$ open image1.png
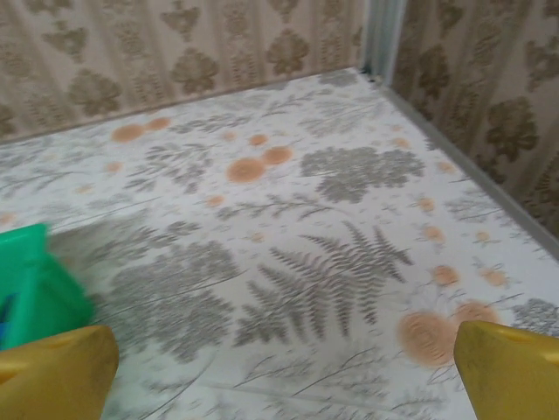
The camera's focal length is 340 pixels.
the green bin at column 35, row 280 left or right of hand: left
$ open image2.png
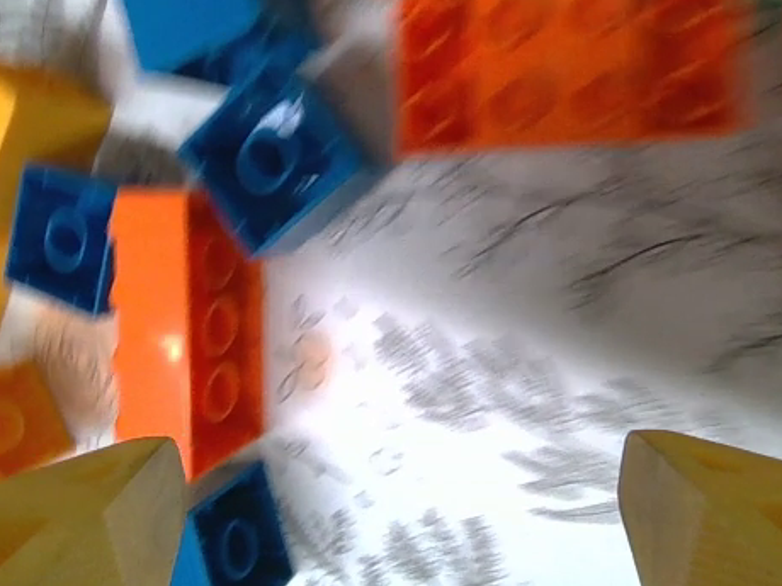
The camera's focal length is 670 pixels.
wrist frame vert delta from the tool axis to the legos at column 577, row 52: up: 47 mm
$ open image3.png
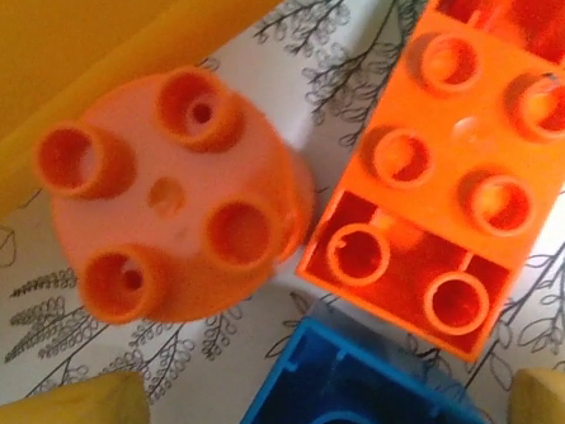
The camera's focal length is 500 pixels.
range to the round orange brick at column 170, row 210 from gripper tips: 52 mm
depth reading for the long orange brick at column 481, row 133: 76 mm
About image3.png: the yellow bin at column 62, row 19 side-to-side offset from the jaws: left: 34 mm
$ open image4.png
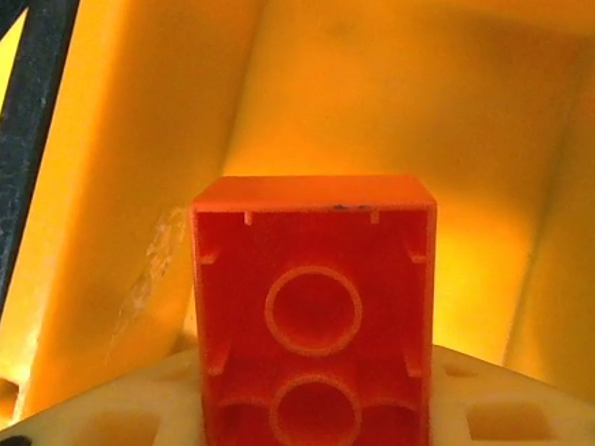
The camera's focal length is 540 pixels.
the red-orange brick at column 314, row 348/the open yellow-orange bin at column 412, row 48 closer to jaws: the red-orange brick
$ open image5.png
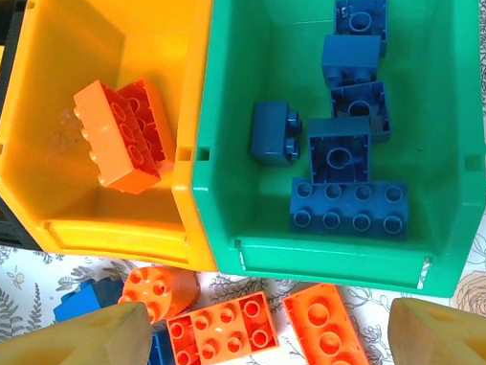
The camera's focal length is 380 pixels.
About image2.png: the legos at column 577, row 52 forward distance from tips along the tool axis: 53 mm
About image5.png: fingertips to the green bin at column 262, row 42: 183 mm
